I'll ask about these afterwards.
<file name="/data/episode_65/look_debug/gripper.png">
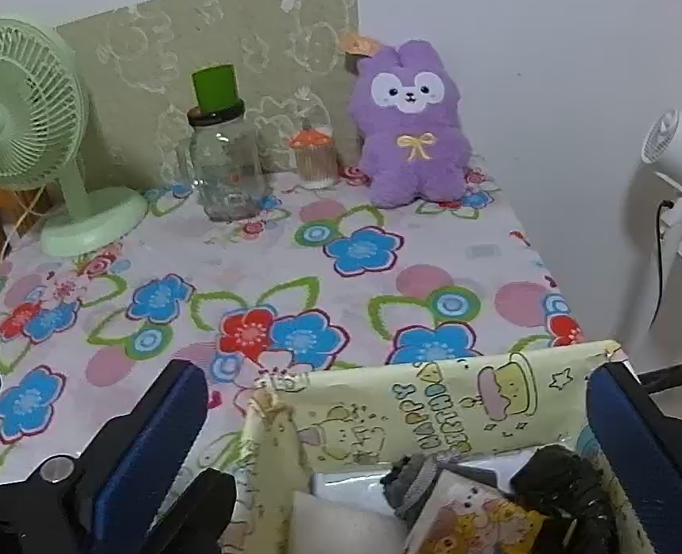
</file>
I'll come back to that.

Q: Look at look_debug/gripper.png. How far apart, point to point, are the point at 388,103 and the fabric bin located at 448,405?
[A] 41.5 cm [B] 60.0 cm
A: A
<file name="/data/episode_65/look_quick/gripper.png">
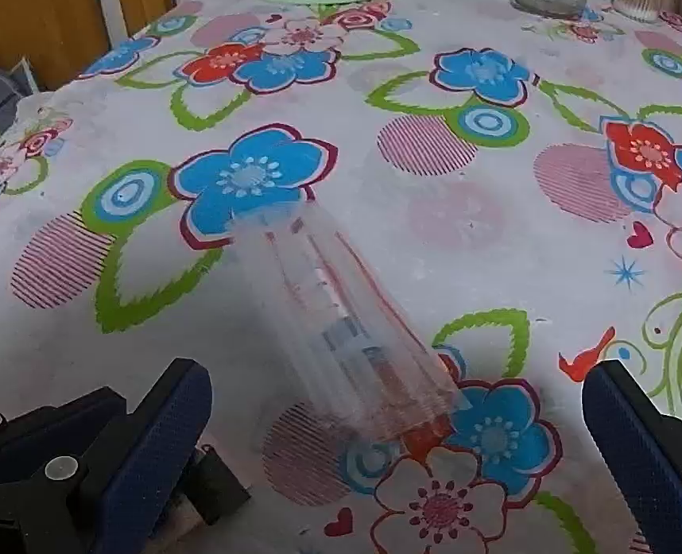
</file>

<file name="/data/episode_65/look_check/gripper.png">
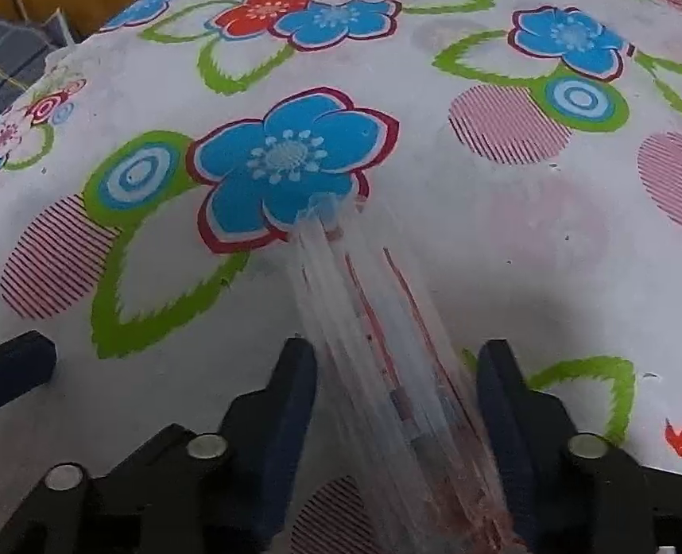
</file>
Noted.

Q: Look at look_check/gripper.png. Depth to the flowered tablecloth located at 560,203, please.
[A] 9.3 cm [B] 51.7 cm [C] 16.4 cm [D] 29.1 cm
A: C
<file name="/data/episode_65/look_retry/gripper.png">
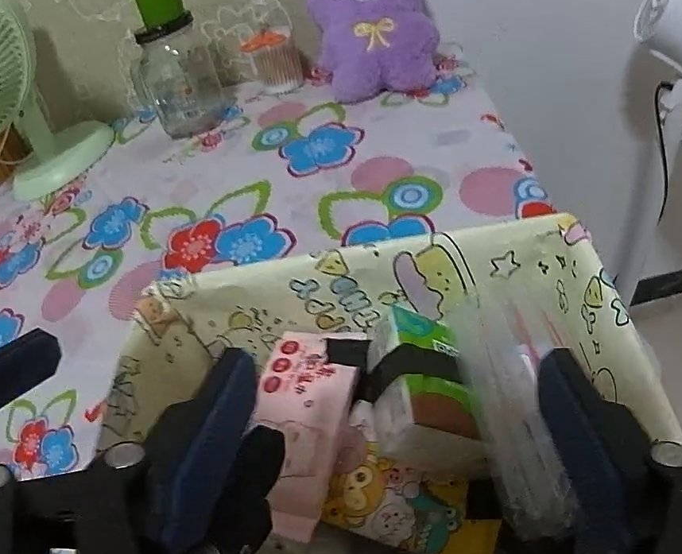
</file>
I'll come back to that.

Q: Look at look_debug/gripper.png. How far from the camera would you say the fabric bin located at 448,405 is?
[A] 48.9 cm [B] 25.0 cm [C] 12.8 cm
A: B
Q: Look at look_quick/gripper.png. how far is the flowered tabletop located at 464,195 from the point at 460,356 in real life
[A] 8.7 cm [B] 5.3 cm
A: A
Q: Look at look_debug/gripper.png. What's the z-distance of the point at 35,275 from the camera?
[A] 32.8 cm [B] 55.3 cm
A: B
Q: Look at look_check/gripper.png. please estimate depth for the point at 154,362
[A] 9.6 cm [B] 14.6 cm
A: B
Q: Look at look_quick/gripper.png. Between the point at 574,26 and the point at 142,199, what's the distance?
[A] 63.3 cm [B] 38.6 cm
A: B
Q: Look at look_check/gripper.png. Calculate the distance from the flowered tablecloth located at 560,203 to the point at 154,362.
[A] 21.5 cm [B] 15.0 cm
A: B
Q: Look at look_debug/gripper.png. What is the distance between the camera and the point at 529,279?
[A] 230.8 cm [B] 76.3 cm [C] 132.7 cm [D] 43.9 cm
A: D
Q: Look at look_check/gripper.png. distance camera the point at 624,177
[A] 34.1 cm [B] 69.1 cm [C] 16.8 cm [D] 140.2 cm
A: C
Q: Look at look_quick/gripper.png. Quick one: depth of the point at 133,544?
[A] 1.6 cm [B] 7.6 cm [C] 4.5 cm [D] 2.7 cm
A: B
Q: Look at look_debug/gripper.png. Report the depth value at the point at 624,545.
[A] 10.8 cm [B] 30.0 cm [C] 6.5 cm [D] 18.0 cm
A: D
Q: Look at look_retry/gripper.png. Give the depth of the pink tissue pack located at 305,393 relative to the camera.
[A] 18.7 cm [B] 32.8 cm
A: A
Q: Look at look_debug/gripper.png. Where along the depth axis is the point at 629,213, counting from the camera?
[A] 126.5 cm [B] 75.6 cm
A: B
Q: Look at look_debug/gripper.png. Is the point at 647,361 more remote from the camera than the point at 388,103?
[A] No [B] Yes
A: B
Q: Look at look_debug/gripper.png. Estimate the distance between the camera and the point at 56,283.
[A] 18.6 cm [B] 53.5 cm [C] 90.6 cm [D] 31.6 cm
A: B
